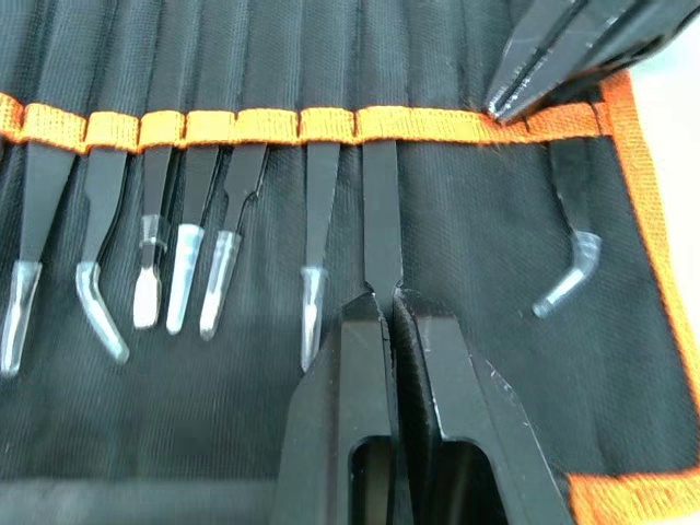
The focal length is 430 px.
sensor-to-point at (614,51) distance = 10.1 centimeters.
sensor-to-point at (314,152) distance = 11.7 centimeters.
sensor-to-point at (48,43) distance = 12.2 centimeters.
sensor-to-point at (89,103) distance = 12.2 centimeters.
